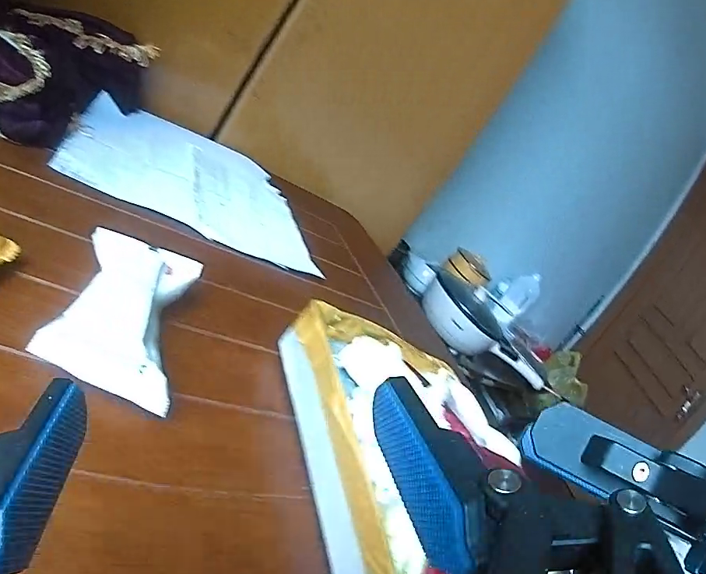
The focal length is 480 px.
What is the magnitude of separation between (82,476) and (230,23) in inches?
23.80

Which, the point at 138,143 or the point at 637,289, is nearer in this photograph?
the point at 138,143

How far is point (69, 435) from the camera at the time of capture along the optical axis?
0.09m

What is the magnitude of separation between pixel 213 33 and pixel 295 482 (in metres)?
0.58

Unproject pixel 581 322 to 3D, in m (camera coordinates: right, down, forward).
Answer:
(1.368, 0.222, 2.611)

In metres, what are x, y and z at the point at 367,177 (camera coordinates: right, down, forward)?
(0.029, -0.188, 0.825)

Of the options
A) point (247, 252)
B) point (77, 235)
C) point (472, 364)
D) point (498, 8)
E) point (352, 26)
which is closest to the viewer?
point (77, 235)

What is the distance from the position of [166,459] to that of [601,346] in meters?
2.99

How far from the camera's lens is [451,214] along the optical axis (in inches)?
68.88

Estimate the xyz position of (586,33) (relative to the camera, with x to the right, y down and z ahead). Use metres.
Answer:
(0.981, -0.929, 1.530)

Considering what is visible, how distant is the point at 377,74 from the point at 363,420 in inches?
23.11

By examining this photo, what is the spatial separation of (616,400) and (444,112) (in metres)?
2.42

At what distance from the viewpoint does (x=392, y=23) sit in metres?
0.65

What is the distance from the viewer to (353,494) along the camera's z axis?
0.24 meters

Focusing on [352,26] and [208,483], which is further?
[352,26]

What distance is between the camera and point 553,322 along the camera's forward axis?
250.2cm

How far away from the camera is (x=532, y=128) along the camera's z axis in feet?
5.49

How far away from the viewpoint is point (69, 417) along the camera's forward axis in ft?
0.29

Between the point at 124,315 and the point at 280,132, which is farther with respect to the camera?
the point at 280,132

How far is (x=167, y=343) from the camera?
11.27 inches

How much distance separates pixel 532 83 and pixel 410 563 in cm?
171.5

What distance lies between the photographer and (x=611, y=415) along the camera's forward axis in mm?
2480

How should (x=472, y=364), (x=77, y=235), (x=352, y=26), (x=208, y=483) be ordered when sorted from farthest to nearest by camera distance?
(x=472, y=364) → (x=352, y=26) → (x=77, y=235) → (x=208, y=483)
